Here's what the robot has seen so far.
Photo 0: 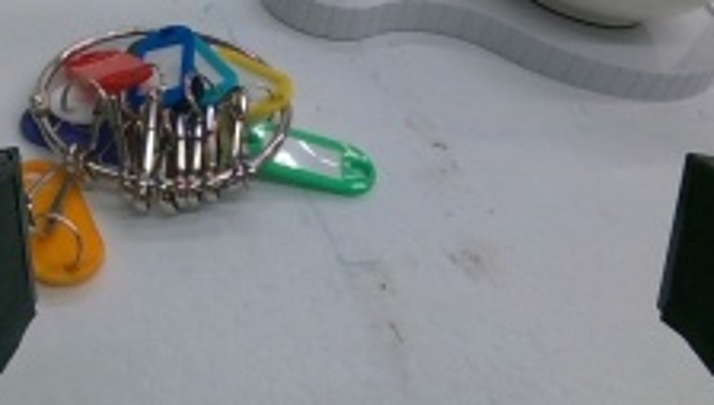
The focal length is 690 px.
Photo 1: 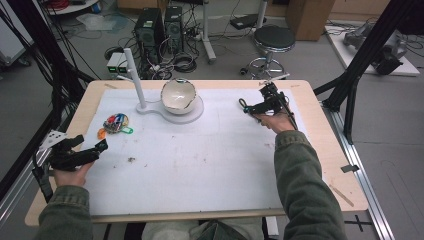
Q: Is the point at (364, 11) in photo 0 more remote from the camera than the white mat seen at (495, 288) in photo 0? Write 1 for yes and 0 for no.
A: 1
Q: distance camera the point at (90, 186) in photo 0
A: 20.6 centimetres.
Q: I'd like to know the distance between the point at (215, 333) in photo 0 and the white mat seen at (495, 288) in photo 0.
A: 9.0 centimetres.
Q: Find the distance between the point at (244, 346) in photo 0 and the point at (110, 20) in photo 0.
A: 15.5 centimetres.
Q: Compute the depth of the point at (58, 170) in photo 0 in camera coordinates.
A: 20.0 centimetres.
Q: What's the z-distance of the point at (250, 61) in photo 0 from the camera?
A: 25.3 centimetres.
